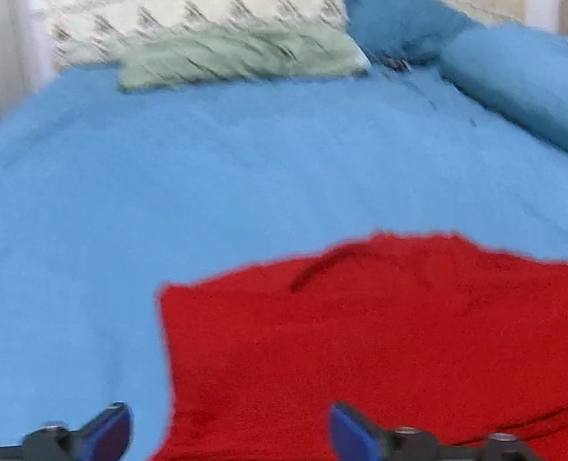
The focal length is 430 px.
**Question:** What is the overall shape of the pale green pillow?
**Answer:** Long and roughly rectangular

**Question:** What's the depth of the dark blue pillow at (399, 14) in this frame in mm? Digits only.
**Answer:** 1221

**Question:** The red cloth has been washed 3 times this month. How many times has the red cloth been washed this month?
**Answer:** 3 times

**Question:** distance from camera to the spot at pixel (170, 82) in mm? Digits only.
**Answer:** 985

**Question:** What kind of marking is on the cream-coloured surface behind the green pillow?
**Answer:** It has a row of repeated darker motifs on a pale background.

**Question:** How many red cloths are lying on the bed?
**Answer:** There is one red cloth on the bed.

